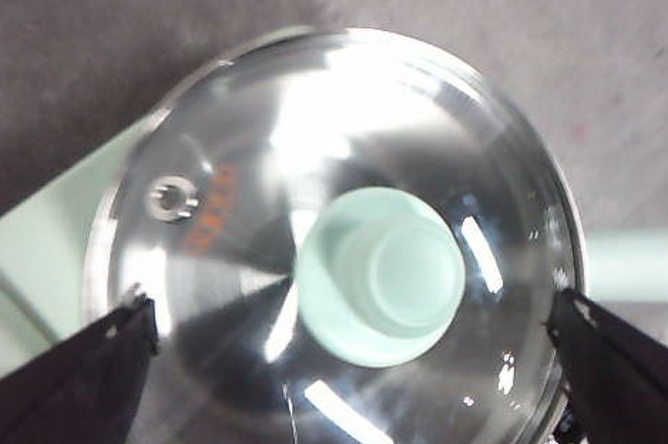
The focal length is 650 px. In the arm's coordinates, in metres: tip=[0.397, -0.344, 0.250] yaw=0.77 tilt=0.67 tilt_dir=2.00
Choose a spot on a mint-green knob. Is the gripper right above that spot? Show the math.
Mint-green knob: at (381, 275)
Spot straight below the gripper: (309, 319)
Offset right in the picture ≈ 0.013 m
Offset up in the picture ≈ 0.009 m
Picture right, in the arm's axes = (cos(yaw), sin(yaw)) = (cos(0.77), sin(0.77)) = (0.718, 0.696)
Picture up, in the arm's axes = (-sin(yaw), cos(yaw)) = (-0.696, 0.718)
Move = offset right × picture right + offset up × picture up = 0.013 × (0.718, 0.696) + 0.009 × (-0.696, 0.718) = (0.003, 0.016) m
Goal = tip + move = (0.397, -0.344) + (0.003, 0.016) = (0.400, -0.328) m
Distance to move = √(0.003² + 0.016²) = 0.016 m
Lined up (within 0.02 m)? 0.016 < 0.02, so yes
